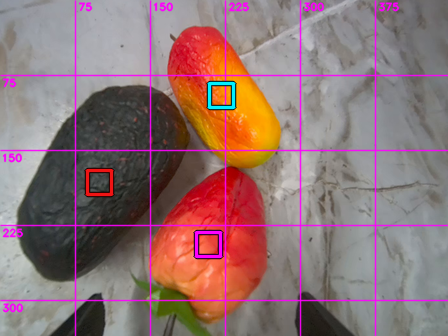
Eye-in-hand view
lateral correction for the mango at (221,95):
right
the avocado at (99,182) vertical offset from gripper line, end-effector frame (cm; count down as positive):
-4.9
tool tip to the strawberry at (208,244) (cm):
2.7
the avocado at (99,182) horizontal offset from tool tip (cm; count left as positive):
3.7
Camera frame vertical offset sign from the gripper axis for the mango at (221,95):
up
